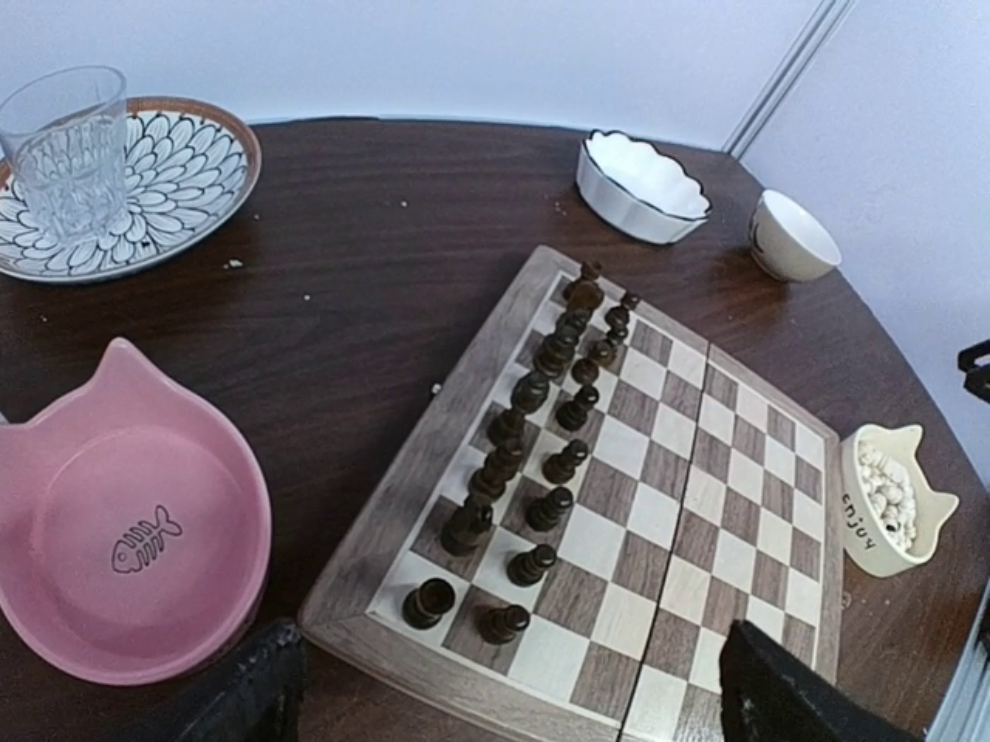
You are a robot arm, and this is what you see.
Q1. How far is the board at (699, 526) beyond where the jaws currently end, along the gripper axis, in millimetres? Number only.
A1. 150

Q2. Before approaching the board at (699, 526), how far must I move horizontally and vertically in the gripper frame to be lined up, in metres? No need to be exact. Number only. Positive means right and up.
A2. 0.10, -0.09

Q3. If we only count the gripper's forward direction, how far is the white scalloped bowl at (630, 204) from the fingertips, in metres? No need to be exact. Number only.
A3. 0.38

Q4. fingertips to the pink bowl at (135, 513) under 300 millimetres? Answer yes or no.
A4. yes

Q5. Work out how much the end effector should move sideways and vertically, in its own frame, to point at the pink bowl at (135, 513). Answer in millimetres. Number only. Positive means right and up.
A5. -166, -40

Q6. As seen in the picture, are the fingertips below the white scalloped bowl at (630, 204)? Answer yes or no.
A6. yes

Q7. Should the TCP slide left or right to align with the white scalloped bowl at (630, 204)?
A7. right

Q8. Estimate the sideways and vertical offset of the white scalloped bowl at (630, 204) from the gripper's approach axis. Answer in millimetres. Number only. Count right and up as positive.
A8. 98, 56

